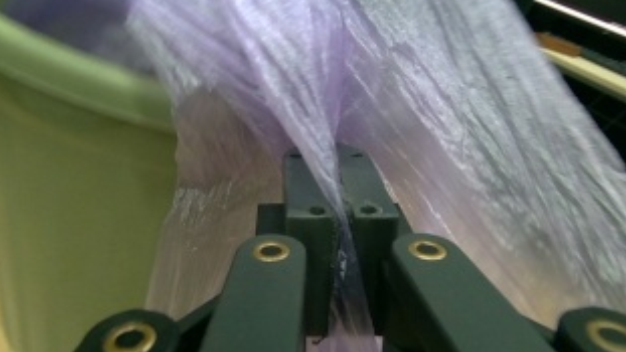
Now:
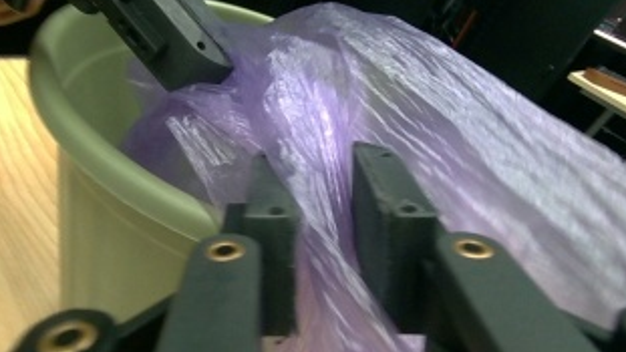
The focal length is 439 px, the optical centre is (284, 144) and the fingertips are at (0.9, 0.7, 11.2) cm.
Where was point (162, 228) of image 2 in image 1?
[71, 108]
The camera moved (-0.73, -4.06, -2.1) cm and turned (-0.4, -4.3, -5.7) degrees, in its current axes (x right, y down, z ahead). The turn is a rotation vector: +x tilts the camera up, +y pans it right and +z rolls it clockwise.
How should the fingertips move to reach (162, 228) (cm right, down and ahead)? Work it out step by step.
Same point in image 1: (71, 108)
Lens distortion: small
With the camera's turn undone = (71, 108) rotated by (0.4, 4.3, 5.7) degrees = (115, 87)
Disparity in y = 87 - 228 = -141 px
Pixels from centre = 87 - 144 = -57 px
Depth = (focal length × move down - pixels from centre × move ahead) / disparity = (439 × (-4.06) - (-57) × (-2.1)) / (-141) = (-1782.34 - 119.7) / (-141) = -1902.04 / (-141) = 13.5 cm
Right of the camera = (x - centre x) × depth / focal length = (162 - 284) × 13.5 / 439 = -3.8 cm
Down from the camera = (y - centre y) × depth / focal length = (228 - 144) × 13.5 / 439 = 2.6 cm
From the fingertips = (right, down, depth) - fingertips = (-3.8, 2.6, 13.5) - (0.9, 0.7, 11.2) = (-4.7, 1.9, 2.3) cm
If I closed now, would that point be between the fingertips? no
